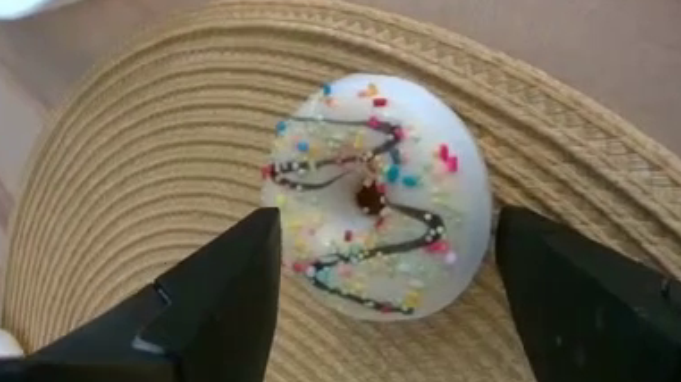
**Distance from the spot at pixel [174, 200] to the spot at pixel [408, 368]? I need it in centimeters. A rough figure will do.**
about 9 centimeters

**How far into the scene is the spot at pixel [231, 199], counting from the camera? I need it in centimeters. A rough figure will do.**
about 16 centimeters

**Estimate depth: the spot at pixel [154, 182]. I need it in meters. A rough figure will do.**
about 0.19 meters

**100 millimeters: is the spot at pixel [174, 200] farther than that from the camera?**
yes

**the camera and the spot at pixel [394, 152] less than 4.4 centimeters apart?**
no

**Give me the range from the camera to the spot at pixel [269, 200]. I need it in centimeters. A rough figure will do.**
about 12 centimeters

